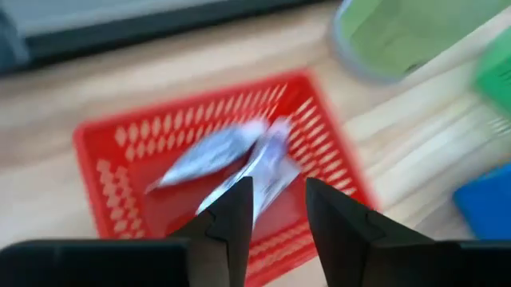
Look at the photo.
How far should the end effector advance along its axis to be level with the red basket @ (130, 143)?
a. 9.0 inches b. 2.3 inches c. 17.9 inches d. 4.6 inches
b
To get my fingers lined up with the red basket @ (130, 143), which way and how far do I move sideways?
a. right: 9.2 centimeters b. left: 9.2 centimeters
b
